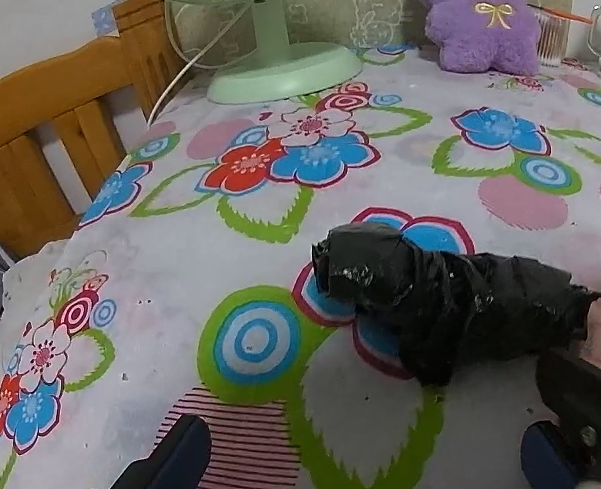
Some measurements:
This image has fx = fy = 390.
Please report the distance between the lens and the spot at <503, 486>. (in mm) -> 94 millimeters
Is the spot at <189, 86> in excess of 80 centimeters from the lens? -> no
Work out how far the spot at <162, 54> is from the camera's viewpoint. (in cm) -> 46.6 centimeters
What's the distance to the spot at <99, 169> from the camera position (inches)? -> 23.0 inches
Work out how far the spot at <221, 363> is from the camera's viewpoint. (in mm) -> 152 millimeters
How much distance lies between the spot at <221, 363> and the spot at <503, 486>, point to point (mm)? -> 114 millimeters
